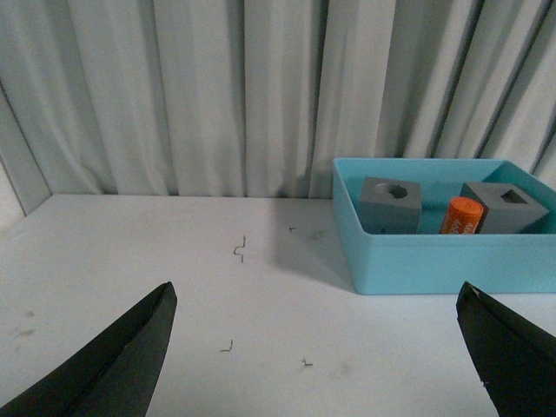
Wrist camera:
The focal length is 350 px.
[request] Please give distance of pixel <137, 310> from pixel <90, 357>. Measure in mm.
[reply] 16 millimetres
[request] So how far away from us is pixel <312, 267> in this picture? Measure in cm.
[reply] 51 centimetres
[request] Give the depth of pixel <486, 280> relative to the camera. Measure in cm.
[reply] 45 centimetres
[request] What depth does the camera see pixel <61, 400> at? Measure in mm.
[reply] 60 millimetres
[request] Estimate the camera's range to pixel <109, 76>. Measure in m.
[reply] 0.53 metres
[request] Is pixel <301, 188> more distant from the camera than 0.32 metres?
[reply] yep
